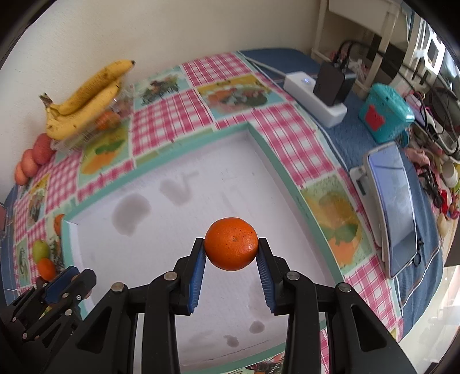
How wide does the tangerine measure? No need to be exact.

About 34 mm.

